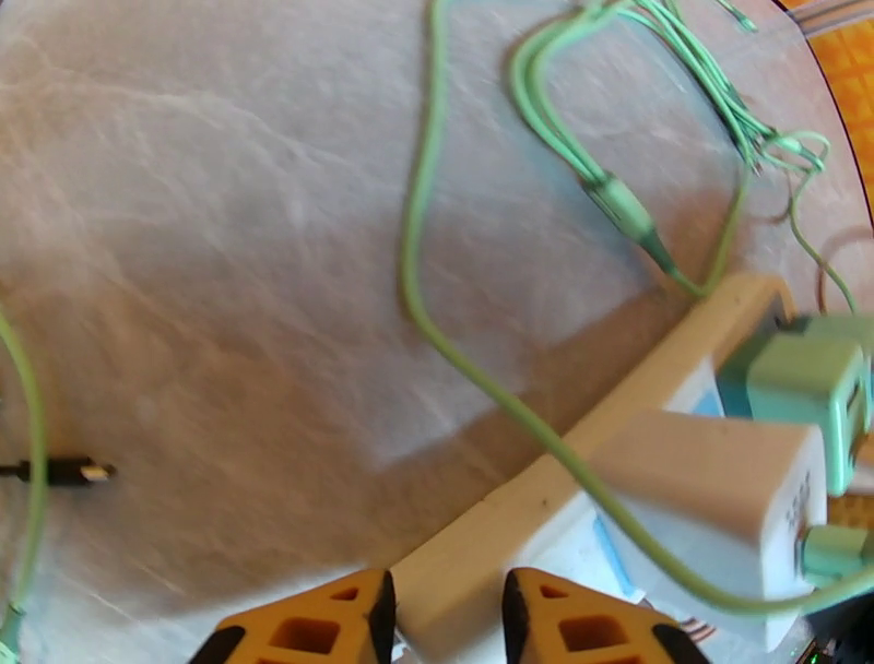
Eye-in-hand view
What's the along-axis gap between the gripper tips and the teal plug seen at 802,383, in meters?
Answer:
0.022 m.
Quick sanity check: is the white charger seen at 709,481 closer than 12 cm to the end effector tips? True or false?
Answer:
True.
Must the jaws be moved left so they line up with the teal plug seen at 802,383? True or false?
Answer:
False.
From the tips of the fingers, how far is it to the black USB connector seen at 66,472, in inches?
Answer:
3.7 in.
